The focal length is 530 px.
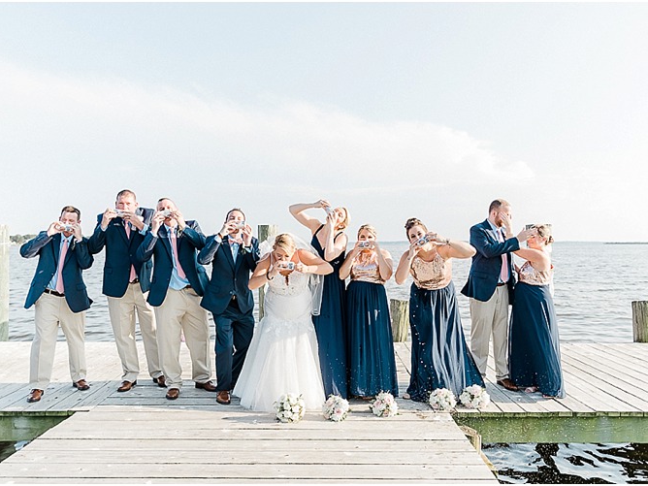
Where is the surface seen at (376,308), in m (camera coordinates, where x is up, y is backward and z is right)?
(-0.65, -5.18, 0.52)

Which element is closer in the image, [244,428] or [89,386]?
[244,428]

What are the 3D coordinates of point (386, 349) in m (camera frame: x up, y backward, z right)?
(-1.04, -5.18, 0.61)

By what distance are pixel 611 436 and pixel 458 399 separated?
1.49 metres

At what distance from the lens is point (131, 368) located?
5.80 metres

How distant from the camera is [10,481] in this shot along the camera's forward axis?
12.0ft

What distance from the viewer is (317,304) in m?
5.19

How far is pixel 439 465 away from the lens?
12.6 ft

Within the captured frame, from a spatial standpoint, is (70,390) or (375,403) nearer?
(375,403)

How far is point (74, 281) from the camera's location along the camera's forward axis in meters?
5.58

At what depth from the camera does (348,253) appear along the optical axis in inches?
204

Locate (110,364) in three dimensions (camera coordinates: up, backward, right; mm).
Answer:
(-1628, -7148, -2870)

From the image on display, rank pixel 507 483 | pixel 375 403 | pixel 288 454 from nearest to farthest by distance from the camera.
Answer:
1. pixel 288 454
2. pixel 375 403
3. pixel 507 483

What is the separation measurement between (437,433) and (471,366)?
45.1 inches

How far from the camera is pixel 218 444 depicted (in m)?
4.20

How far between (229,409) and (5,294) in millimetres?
5884

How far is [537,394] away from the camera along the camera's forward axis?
550 cm

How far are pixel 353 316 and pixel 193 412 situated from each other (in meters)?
1.76

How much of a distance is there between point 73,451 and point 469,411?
3414mm

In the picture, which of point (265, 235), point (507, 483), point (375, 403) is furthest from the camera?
point (265, 235)

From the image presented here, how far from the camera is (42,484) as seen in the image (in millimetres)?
3645

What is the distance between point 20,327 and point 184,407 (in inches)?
487
